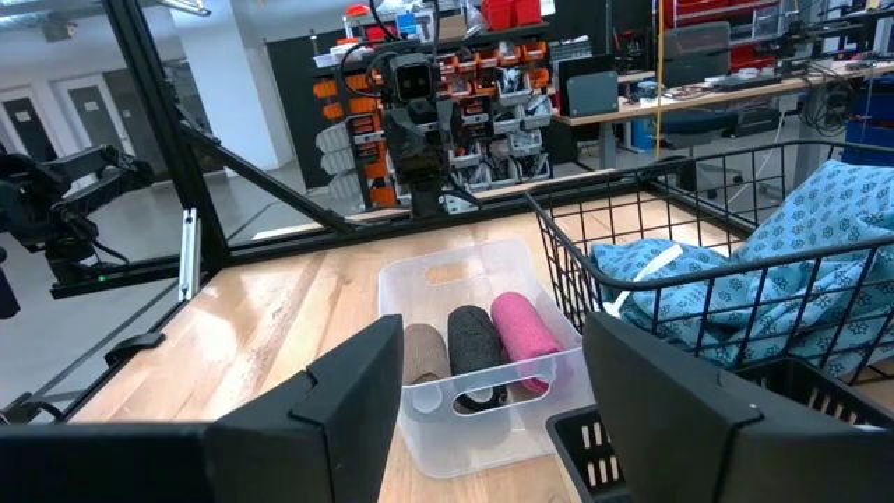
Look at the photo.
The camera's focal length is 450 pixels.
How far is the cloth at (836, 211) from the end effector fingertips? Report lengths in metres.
Looks like 0.344m.
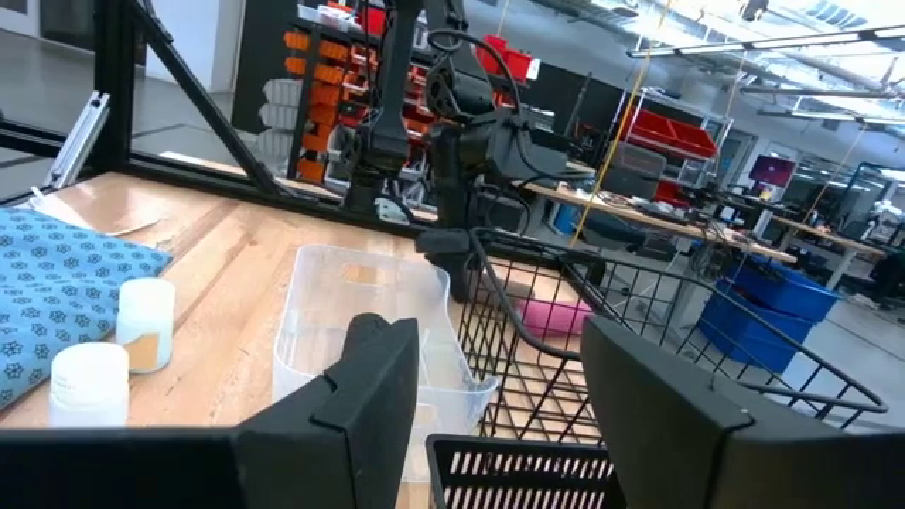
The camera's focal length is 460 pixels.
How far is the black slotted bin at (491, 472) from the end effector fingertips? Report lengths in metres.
Looks like 0.200m.
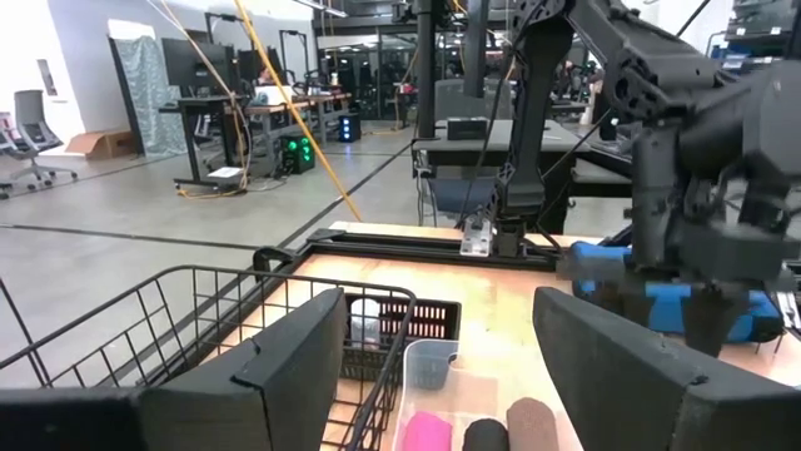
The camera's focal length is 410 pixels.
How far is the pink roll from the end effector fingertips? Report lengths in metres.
Looks like 0.262m.
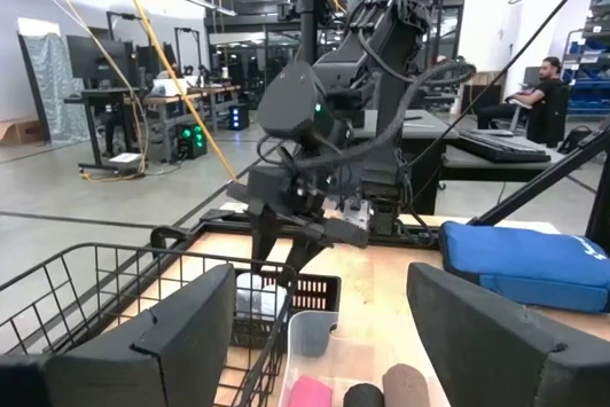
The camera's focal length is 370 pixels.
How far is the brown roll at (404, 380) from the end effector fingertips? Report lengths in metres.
Looks like 0.275m.
